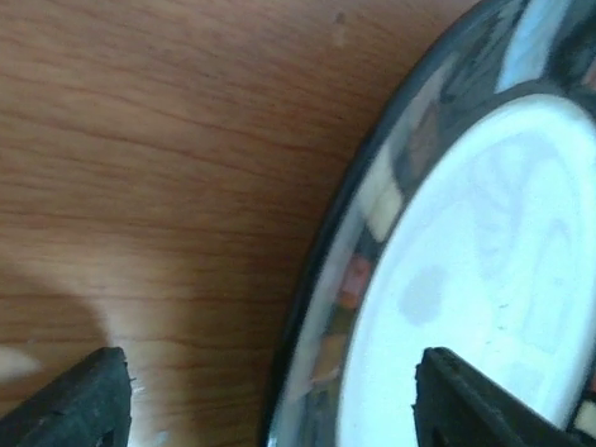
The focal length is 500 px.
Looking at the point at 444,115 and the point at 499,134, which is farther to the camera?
the point at 499,134

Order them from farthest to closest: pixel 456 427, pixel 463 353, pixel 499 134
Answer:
pixel 463 353 → pixel 499 134 → pixel 456 427

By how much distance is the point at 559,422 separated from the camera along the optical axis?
8.64 inches

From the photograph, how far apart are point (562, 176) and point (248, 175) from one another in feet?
0.408

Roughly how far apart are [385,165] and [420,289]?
54 mm

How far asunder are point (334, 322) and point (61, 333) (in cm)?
5.3

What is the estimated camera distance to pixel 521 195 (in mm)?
164

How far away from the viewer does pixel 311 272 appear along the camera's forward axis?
8.7 cm

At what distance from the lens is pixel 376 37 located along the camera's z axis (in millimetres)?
123

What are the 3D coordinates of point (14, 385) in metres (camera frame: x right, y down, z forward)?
(-0.050, 0.029, 0.085)

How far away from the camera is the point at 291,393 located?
93mm

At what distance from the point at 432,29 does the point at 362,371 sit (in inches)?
3.68

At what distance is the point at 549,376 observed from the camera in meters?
0.211

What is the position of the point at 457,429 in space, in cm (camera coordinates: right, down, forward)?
(2.3, 3.0, 7.6)

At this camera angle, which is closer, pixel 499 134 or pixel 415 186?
pixel 415 186

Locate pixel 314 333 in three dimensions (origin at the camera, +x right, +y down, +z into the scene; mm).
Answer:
(3, 21, 96)

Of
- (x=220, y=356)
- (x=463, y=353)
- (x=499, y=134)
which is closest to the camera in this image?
(x=220, y=356)

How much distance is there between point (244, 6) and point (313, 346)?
0.227ft

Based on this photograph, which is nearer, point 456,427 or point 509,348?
point 456,427

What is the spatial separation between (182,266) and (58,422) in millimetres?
42

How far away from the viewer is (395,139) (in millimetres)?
96

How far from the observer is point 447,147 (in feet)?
0.412

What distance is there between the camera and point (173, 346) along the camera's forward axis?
0.105 metres
